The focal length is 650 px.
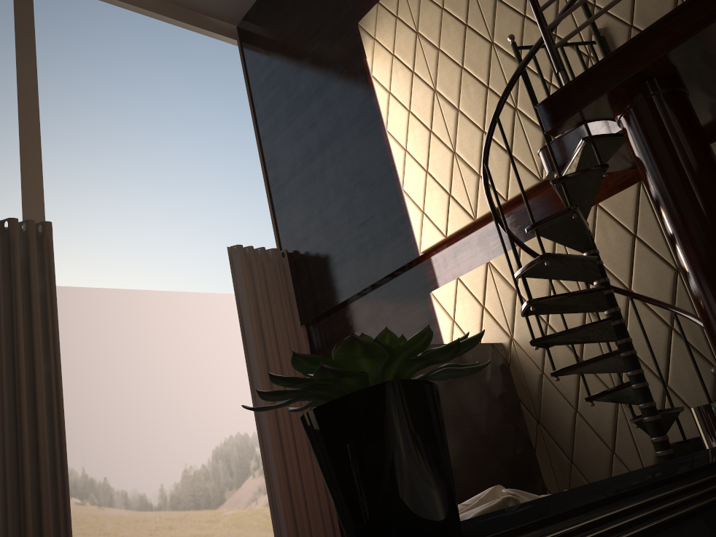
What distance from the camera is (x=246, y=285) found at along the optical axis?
244 inches

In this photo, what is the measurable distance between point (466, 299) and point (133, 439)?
125 inches

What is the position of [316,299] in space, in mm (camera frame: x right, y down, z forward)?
(-400, 297, 6273)

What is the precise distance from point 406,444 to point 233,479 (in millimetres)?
5963

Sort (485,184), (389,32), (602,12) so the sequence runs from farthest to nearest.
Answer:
(389,32) → (485,184) → (602,12)

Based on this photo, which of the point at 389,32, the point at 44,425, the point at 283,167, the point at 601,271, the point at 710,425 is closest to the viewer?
the point at 710,425

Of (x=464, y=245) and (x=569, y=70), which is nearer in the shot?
(x=569, y=70)

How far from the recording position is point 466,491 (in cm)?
377

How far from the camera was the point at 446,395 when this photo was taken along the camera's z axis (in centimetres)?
399

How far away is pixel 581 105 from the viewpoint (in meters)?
3.07

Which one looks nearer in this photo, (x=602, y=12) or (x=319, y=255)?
(x=602, y=12)

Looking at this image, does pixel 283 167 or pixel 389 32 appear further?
pixel 283 167

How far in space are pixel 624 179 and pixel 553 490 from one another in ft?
6.72

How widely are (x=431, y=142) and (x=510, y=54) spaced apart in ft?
2.99

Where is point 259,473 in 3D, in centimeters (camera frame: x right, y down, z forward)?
(-96, 201, 631)

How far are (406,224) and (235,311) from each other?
7.92 ft

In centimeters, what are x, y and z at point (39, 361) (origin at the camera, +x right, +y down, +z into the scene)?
(-234, 68, 473)

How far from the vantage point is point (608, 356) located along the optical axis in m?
3.37

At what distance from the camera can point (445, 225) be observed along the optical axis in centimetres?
505

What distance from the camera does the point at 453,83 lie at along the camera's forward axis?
16.7 feet

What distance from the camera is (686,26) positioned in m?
2.73

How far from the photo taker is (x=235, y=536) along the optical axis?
19.4 ft

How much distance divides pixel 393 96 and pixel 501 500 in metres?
4.90
